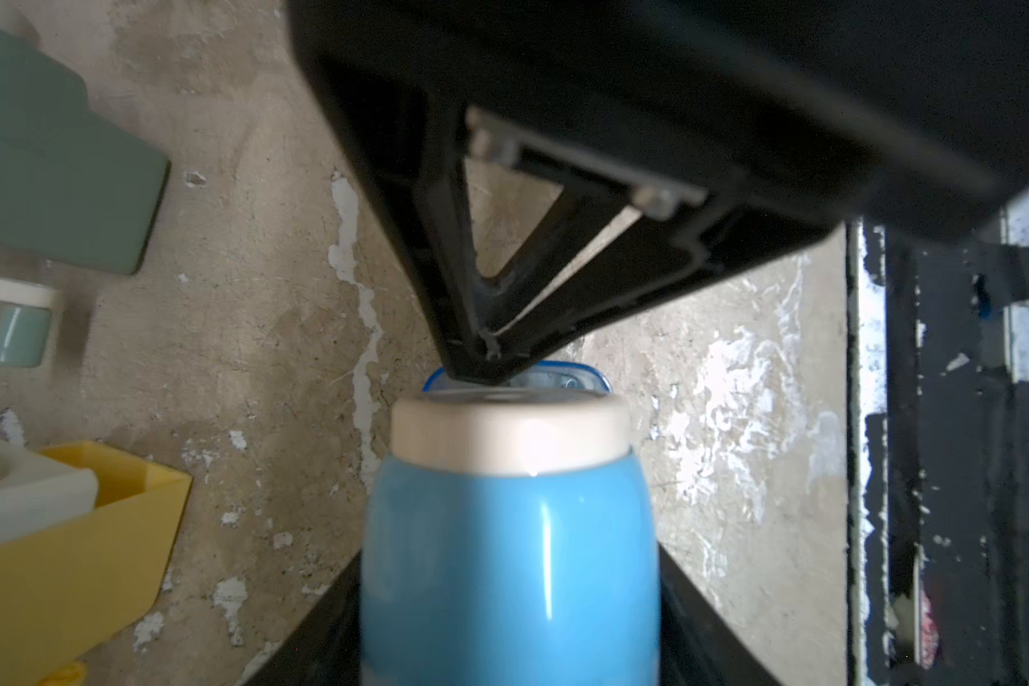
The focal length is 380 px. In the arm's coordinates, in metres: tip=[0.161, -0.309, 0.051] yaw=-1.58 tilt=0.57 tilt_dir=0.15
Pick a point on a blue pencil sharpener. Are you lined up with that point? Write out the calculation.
Blue pencil sharpener: pixel (510, 535)
Where the gripper would land: (517, 554)
Error right in the picture: about 0.004 m
Error up in the picture: about 0.020 m
Picture right, in the arm's axes = (cos(yaw), sin(yaw)) = (cos(-1.58), sin(-1.58)) = (-0.009, -1.000)
Picture up, in the arm's axes = (-sin(yaw), cos(yaw)) = (1.000, -0.009)
Move = error right * picture right + error up * picture up = 0.004 * (-0.009, -1.000) + 0.020 * (1.000, -0.009) = (0.020, -0.004) m
Target = tip + move = (0.161, -0.309) + (0.020, -0.004) = (0.181, -0.313) m
Distance to move = sqrt(0.020^2 + (-0.004)^2) = 0.02040 m
Lined up (within 0.02 m)? 0.02040 >= 0.02, so no
